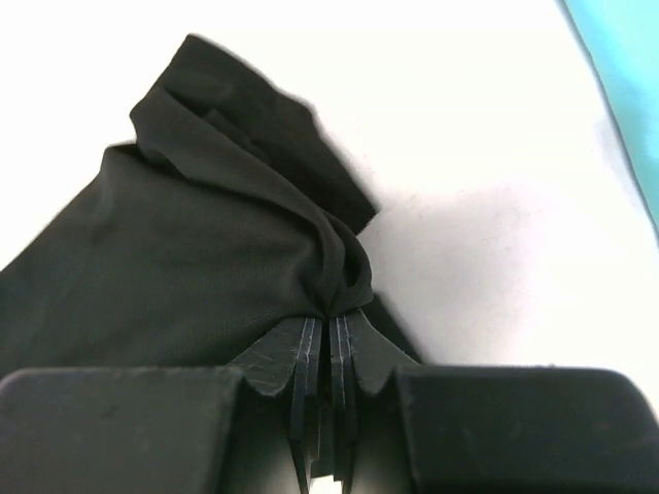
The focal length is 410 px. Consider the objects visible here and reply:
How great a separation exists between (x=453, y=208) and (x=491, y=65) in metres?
0.08

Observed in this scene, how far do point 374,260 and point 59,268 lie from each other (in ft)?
0.51

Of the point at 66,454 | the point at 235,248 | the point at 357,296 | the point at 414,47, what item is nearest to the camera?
the point at 66,454

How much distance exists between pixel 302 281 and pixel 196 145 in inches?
3.16

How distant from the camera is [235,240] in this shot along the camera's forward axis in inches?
6.48

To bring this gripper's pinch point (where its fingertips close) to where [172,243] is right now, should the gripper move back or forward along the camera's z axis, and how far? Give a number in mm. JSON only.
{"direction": "forward", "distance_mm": 23}

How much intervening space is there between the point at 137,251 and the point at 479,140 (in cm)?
17.5

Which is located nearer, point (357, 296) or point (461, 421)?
point (461, 421)

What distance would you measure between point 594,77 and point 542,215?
7.6 centimetres

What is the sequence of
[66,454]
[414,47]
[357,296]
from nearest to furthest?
1. [66,454]
2. [357,296]
3. [414,47]

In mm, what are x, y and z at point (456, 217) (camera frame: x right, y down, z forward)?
(67, -15, 211)

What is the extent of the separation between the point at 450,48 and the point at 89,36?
0.626 ft

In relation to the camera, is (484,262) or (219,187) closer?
(219,187)

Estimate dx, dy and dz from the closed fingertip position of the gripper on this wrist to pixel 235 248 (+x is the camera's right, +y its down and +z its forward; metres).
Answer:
(-0.034, -0.018, 0.015)

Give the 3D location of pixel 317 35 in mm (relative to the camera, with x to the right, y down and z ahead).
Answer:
(-5, -110, 210)

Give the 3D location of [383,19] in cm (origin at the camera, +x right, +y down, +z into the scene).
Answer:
(2.9, -11.8, 20.9)

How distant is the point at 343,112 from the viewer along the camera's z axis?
211 mm

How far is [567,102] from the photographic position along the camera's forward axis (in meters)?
0.21

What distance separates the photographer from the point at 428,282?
21.3cm

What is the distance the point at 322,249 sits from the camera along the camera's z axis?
0.15 metres

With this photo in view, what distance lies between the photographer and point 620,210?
209 mm

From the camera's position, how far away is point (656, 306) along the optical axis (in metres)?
0.21

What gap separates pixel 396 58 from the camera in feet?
0.69

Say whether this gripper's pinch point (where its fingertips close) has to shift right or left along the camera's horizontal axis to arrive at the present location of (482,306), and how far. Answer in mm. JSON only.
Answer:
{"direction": "right", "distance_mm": 84}

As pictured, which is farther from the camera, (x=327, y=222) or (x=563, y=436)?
(x=327, y=222)

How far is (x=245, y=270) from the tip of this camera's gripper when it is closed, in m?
0.03

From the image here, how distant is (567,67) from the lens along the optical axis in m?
0.21
